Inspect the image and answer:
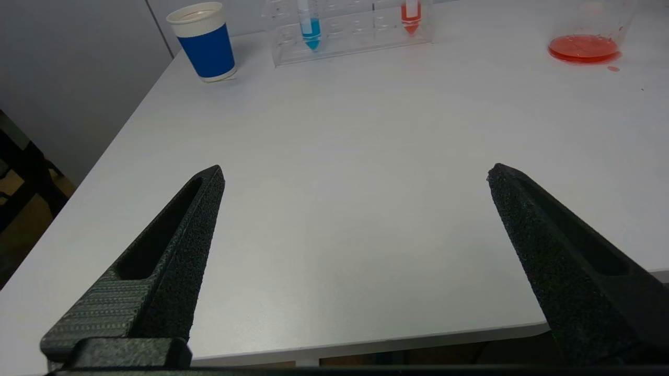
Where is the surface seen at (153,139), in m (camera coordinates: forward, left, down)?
(0.413, 0.218, -0.057)

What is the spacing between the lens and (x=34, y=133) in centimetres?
80.6

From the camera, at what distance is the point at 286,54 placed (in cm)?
52.1

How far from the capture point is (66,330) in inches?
2.47

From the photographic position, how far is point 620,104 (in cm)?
33.6

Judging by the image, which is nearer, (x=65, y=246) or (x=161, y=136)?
(x=65, y=246)

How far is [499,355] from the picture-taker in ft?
0.667

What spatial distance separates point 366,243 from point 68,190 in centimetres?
111.5

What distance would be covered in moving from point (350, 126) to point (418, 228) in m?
0.156

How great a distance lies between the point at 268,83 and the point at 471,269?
1.232 feet

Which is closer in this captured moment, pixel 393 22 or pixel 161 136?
pixel 161 136

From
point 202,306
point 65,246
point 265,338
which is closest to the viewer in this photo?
point 265,338

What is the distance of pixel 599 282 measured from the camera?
0.071 metres

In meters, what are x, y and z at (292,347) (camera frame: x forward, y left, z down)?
(0.208, 0.024, 0.100)

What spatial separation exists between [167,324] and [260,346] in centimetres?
15.1

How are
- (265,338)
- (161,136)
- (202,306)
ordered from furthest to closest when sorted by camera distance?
(161,136) → (202,306) → (265,338)

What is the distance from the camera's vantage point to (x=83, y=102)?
2.466 feet

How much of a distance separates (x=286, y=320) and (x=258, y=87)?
35.0 centimetres

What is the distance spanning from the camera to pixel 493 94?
0.378 m

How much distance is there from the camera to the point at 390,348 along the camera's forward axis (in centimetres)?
20.7

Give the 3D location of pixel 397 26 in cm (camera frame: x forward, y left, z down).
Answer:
(50.0, -9.9, -23.7)

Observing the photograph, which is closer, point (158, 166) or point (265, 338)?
point (265, 338)

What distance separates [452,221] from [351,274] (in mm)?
89
